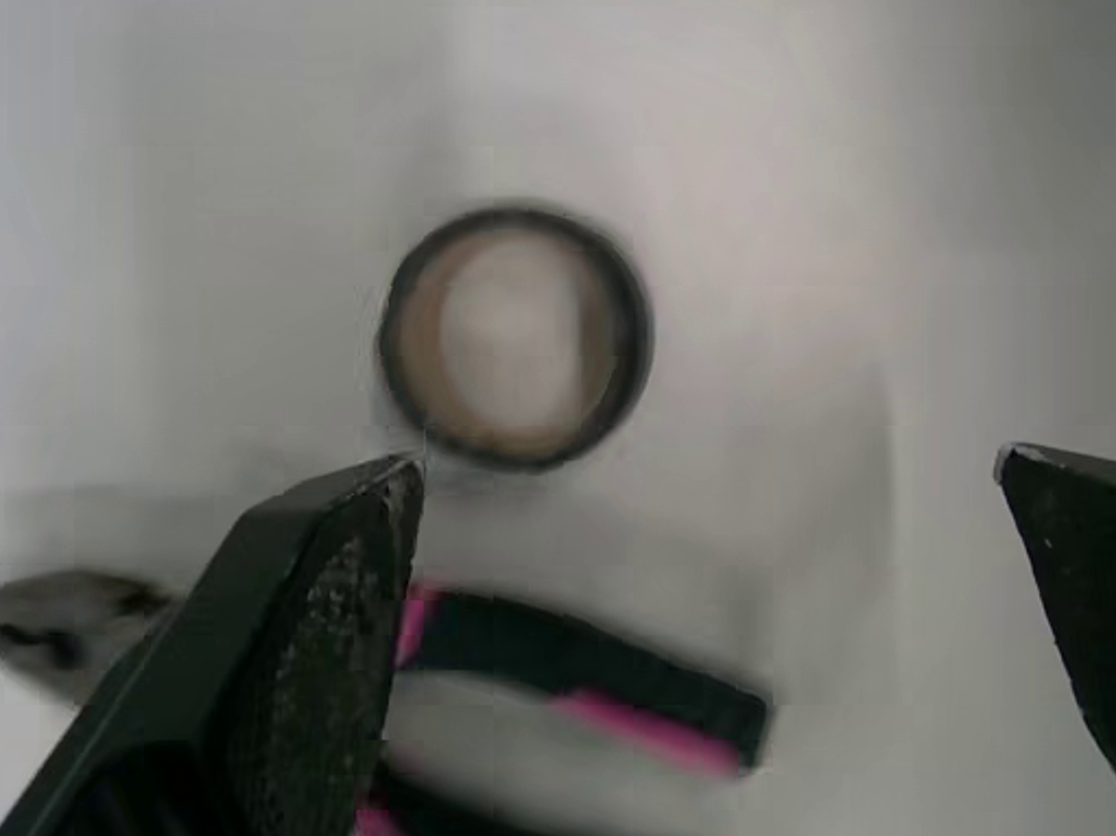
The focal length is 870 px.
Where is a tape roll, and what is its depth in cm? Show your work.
Pixel: (612, 304)
Edges: (389, 294), (646, 380)
Span in pixels = √((646 − 389)² + (380 − 294)²) = 271 px
Physical span ≈ 4.2 cm
Depth = focal length × physical span ÷ span in pixels = 870 × 4.2 ÷ 271 = 13.5 cm
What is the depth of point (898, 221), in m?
0.12
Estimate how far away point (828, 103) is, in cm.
11.9
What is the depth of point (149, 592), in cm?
14.0
